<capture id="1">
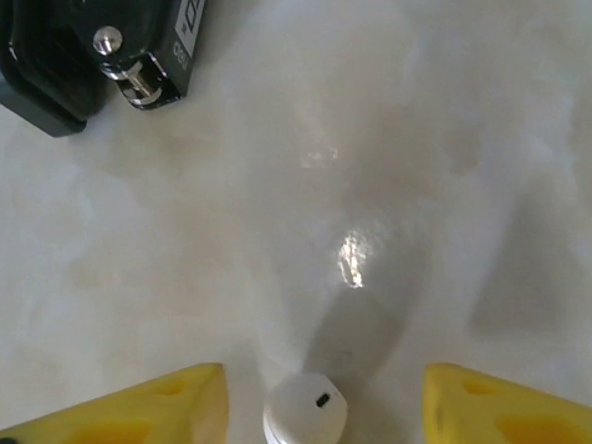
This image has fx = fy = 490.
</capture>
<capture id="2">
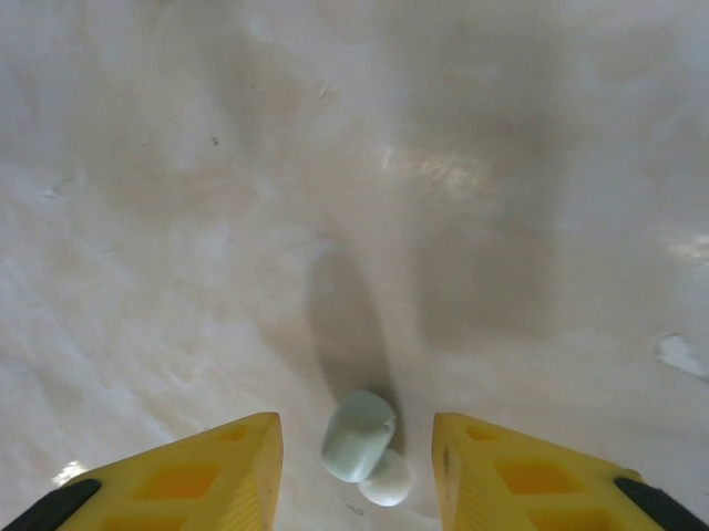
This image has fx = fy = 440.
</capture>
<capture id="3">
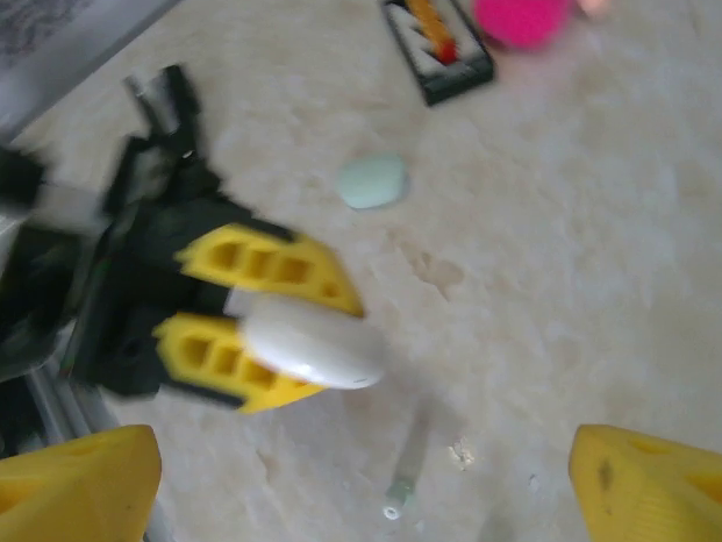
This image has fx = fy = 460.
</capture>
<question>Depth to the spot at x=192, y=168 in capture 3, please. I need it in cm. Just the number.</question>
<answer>18.3</answer>
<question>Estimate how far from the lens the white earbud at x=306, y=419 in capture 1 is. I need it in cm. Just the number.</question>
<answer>9.4</answer>
